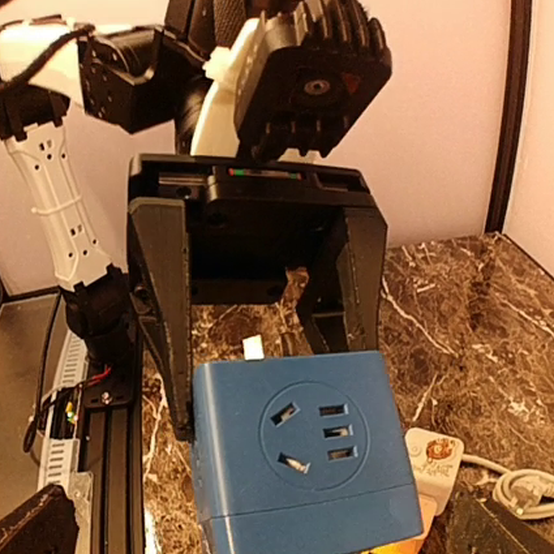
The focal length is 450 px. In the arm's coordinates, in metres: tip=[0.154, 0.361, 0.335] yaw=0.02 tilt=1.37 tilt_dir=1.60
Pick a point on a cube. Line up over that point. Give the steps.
Cube: pixel (301, 454)
Spot straight below the gripper: (267, 538)
Error right in the picture ≈ 0.009 m
Error up in the picture ≈ 0.022 m
Picture right, in the arm's axes = (cos(yaw), sin(yaw)) = (cos(0.02), sin(0.02)) = (1.000, 0.020)
Picture up, in the arm's axes = (-sin(yaw), cos(yaw)) = (-0.020, 1.000)
Move = error right × picture right + error up × picture up = 0.009 × (1.000, 0.020) + 0.022 × (-0.020, 1.000) = (0.009, 0.022) m
Target = tip + move = (0.154, 0.361) + (0.009, 0.022) = (0.163, 0.383) m
Distance to move = √(0.009² + 0.022²) = 0.024 m
Lined up before the move (within 0.02 m)? 0.024 ≥ 0.02, so no
